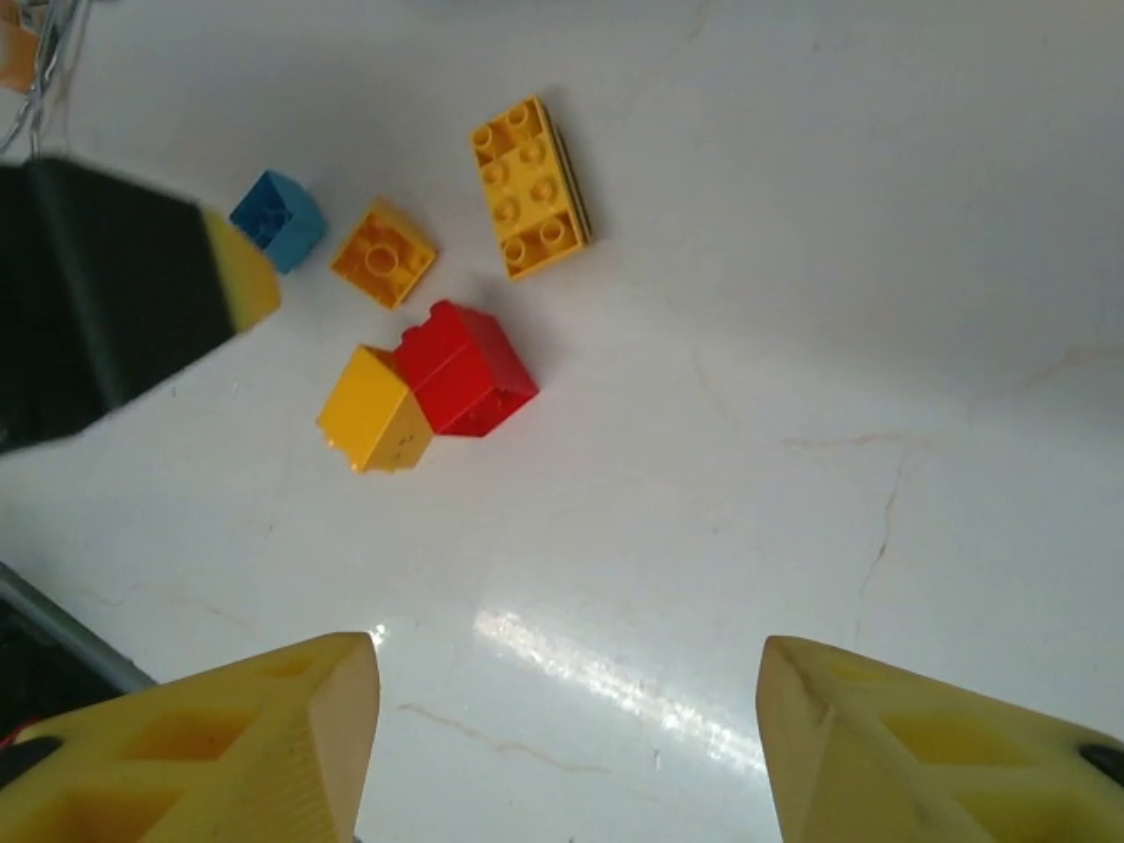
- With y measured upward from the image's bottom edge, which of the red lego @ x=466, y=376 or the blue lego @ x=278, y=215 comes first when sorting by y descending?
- The blue lego
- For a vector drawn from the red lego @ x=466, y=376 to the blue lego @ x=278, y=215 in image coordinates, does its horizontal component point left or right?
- Left
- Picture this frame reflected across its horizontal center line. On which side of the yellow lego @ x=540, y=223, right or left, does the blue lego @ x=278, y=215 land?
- Left
